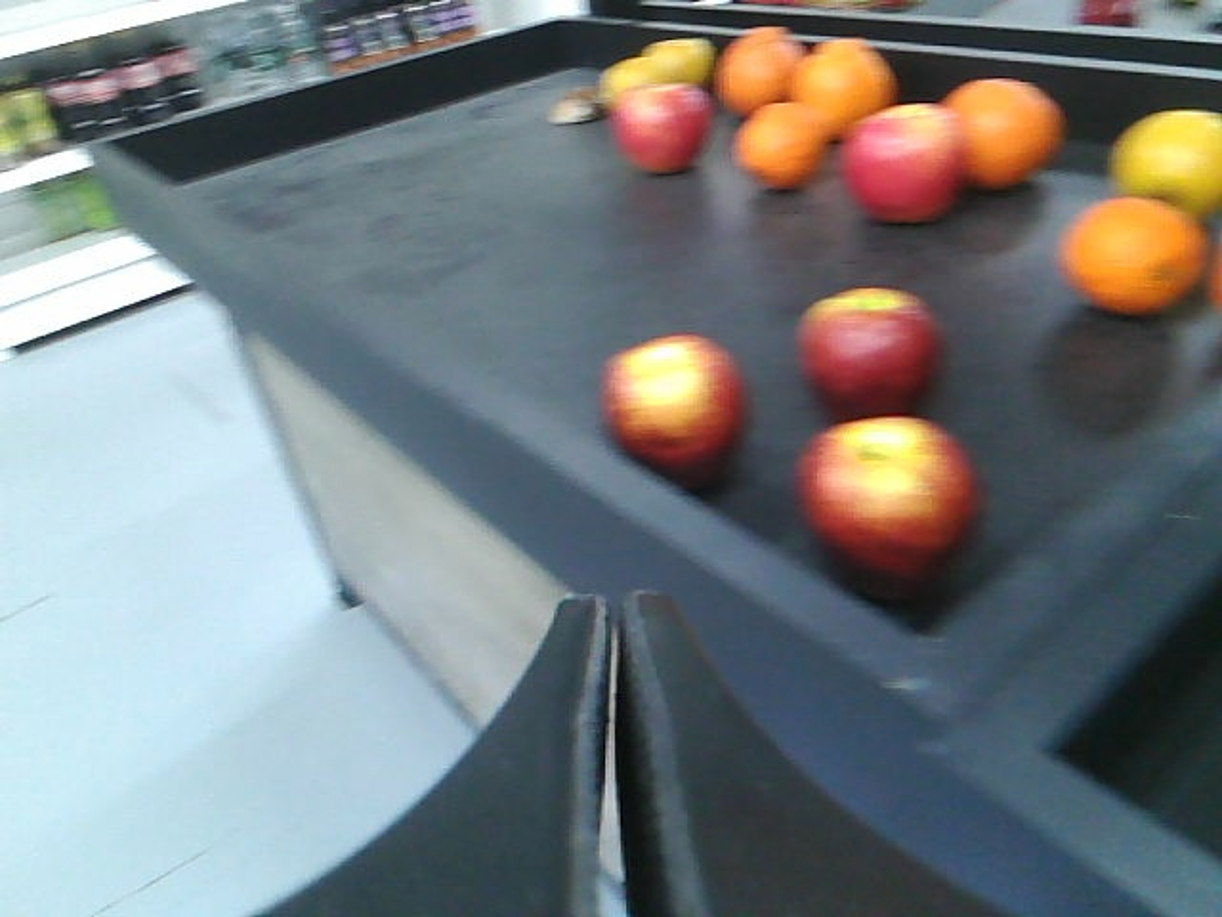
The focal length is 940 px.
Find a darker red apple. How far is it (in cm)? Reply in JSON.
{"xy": [659, 123], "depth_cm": 95.6}
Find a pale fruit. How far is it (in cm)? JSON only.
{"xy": [1169, 153], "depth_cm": 69.1}
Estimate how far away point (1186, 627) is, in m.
0.346
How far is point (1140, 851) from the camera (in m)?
0.259
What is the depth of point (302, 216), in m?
1.026
